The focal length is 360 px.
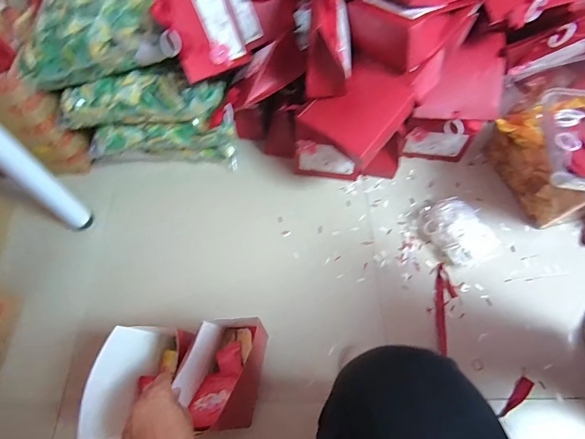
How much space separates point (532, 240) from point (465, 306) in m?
0.215

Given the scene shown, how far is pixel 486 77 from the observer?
69.9 cm

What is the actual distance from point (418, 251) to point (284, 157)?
0.376 m

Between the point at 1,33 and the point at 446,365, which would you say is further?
the point at 1,33

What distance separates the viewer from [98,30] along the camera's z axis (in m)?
0.599

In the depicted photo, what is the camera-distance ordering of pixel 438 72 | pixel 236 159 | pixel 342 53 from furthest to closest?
pixel 236 159, pixel 438 72, pixel 342 53

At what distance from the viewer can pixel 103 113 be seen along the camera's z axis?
699mm

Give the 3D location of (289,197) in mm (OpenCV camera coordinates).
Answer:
(-8, -49, 837)

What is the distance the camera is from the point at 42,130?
731 millimetres

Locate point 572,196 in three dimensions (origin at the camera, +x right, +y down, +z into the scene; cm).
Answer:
(52.5, -4.2, 70.1)

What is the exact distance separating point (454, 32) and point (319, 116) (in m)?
0.283

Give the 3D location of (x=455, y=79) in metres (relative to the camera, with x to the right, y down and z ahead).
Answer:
(0.309, -0.265, 0.704)

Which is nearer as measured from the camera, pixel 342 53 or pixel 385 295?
pixel 342 53

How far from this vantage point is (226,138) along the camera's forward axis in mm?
827

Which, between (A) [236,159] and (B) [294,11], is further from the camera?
(A) [236,159]

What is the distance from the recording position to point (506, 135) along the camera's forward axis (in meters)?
0.790

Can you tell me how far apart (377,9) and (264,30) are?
222 millimetres

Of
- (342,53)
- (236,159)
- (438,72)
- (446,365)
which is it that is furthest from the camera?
(236,159)

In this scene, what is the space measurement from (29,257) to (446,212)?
0.868 m

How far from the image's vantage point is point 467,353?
27.25 inches

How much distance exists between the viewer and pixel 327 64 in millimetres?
611

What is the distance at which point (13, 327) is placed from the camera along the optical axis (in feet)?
2.316

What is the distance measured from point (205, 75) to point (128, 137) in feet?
0.825
